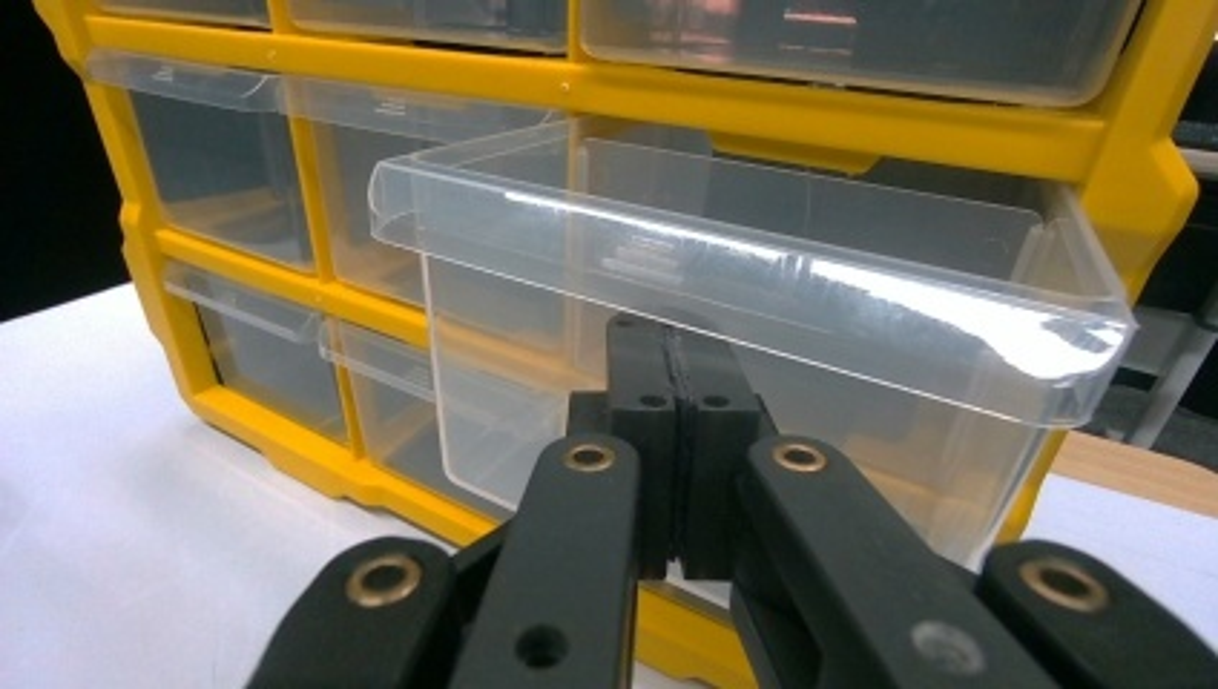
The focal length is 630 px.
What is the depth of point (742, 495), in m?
0.08
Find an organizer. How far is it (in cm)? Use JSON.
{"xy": [1009, 50], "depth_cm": 11.9}
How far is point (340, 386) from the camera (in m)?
0.28
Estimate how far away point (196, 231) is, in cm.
29.5
